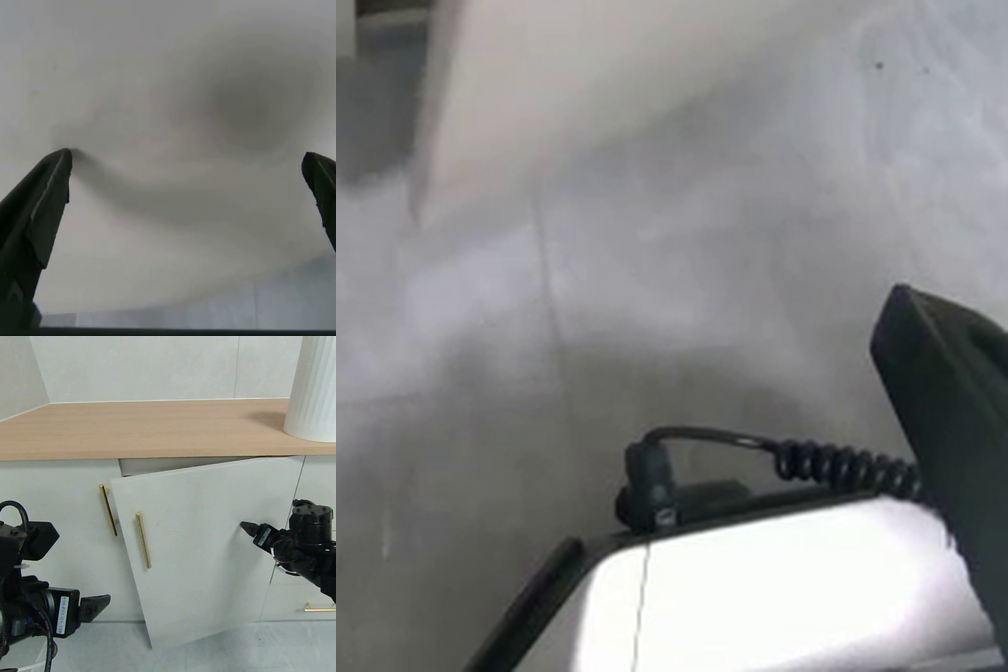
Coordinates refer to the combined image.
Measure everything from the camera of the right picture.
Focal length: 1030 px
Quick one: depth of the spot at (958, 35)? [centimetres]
90.9
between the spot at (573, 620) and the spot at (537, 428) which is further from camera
spot at (537, 428)
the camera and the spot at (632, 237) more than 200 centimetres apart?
no
